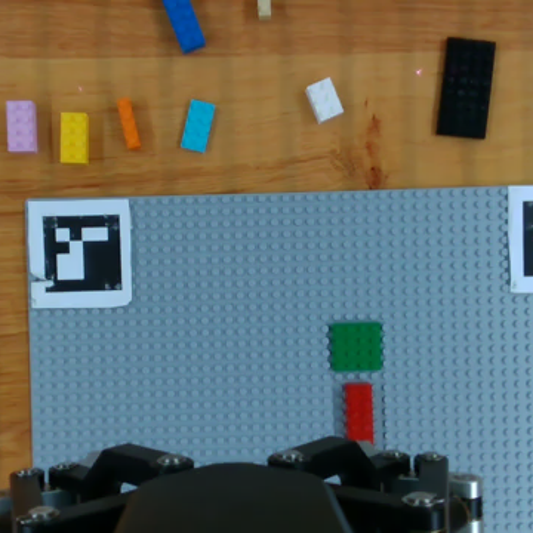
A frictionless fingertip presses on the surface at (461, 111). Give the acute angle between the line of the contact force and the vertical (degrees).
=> 3°
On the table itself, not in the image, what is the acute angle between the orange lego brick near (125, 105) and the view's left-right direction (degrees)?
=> 79°
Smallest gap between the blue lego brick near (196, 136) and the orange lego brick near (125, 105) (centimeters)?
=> 2.7 cm
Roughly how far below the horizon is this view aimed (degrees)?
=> 86°
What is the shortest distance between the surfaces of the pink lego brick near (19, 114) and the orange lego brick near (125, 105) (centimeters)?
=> 5.3 cm
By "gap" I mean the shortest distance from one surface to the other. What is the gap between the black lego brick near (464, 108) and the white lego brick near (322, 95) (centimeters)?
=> 6.3 cm
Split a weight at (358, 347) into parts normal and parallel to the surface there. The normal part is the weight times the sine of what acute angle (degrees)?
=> 88°
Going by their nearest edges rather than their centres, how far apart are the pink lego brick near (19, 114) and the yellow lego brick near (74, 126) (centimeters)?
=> 1.5 cm
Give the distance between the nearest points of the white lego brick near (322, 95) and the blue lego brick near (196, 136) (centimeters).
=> 6.2 cm
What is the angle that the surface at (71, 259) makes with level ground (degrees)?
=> 1°
